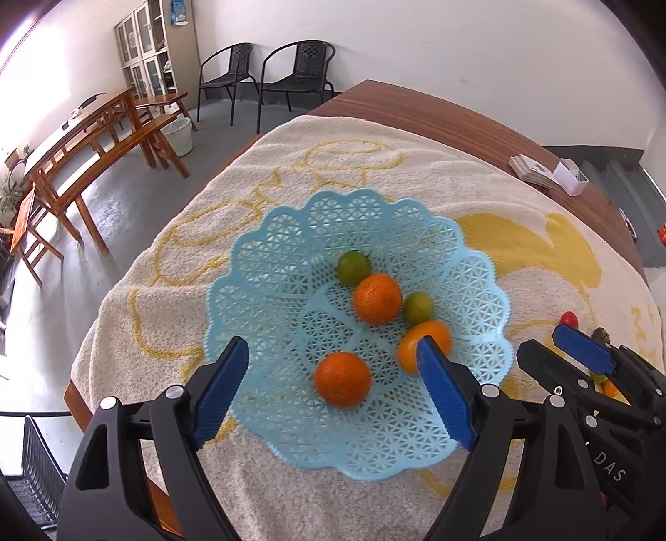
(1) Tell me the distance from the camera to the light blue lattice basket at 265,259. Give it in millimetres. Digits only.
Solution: 200
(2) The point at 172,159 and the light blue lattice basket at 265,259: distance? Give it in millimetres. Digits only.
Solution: 1751
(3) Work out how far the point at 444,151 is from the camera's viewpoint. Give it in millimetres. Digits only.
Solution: 366
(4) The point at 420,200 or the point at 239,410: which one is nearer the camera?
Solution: point at 239,410
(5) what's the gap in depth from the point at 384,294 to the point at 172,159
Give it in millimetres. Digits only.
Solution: 1208
